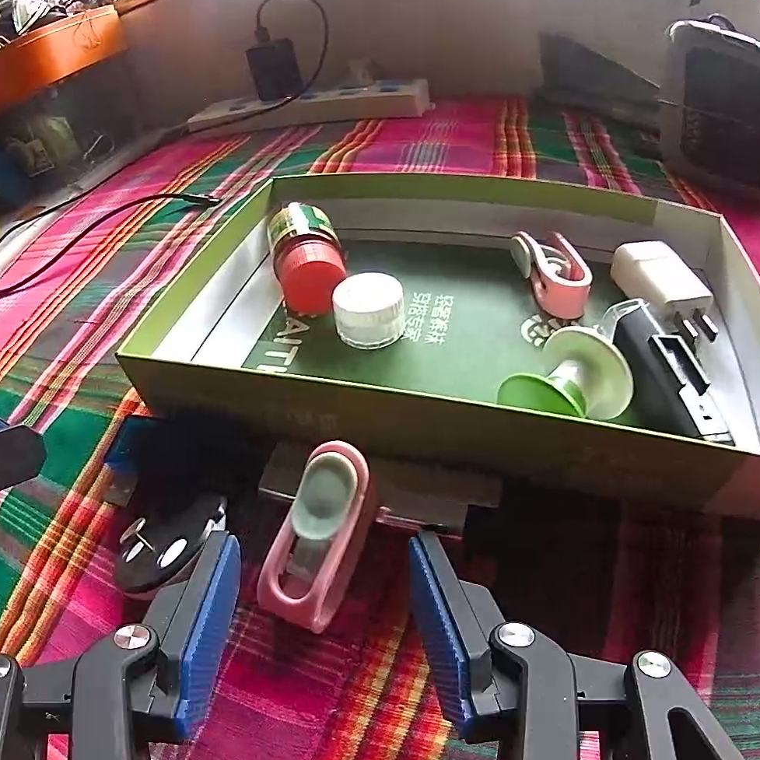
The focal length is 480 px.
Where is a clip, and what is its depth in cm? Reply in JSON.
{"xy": [306, 575], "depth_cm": 11.7}
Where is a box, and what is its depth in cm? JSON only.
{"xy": [383, 209], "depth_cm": 23.0}
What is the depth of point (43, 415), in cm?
20.9
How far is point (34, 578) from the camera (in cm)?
15.3
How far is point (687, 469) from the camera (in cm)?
10.3
